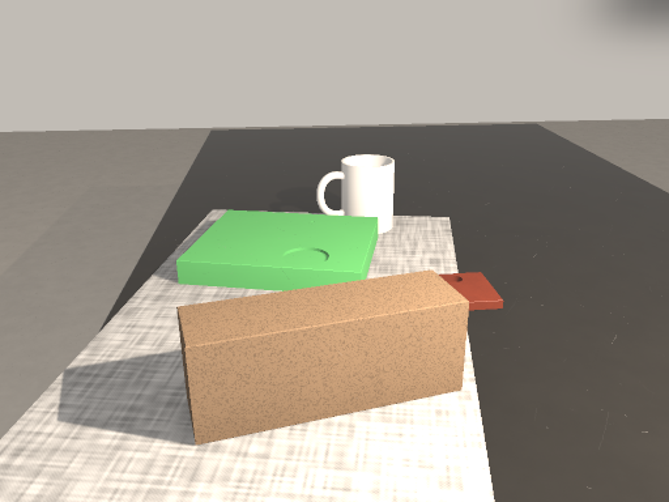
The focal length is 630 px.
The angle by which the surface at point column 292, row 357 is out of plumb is 0°.
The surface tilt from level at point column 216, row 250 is 0°.
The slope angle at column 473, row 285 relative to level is 0°.
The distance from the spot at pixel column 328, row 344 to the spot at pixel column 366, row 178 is 15.6 in.
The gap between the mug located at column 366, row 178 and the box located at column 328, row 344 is 11.8 in.
